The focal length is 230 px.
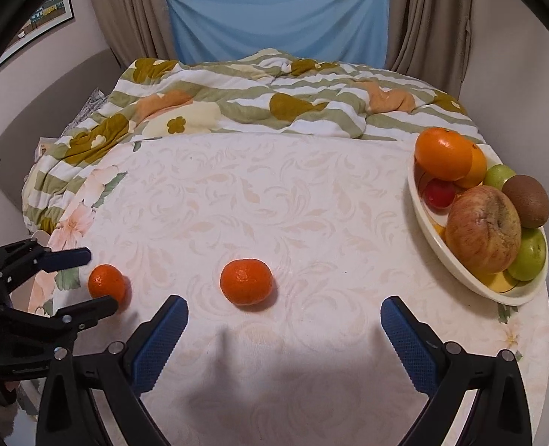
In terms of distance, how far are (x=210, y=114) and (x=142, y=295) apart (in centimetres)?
61.7

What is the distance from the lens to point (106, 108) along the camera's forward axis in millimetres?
756

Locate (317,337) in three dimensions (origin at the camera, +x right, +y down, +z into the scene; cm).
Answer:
(2.9, 7.8, 14.1)

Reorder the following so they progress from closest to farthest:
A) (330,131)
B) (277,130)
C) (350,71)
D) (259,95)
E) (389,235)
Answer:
(389,235) → (330,131) → (277,130) → (259,95) → (350,71)

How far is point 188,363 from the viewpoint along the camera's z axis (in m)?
0.137

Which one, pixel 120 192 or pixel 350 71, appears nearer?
pixel 120 192

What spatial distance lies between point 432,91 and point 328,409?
1.115 meters

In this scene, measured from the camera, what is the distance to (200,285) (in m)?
0.172

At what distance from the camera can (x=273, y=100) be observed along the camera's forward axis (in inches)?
24.13

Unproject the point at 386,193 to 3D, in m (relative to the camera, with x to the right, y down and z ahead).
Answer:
(0.110, -0.030, 0.206)

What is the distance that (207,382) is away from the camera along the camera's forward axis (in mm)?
128

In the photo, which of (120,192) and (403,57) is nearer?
(120,192)

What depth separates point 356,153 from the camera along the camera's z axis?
0.243 meters

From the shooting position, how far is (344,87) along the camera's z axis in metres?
0.643

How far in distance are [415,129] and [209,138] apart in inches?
24.78

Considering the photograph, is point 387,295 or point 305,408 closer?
point 305,408

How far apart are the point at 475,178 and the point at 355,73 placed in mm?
871

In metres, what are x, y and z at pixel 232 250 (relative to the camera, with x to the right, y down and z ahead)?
(-0.035, 0.022, 0.188)

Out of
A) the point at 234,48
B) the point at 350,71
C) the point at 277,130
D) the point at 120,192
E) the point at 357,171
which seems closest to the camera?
the point at 357,171

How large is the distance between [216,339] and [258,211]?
0.116m

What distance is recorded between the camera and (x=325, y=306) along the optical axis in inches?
6.03

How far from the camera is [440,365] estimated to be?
0.051 m

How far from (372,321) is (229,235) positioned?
0.443ft
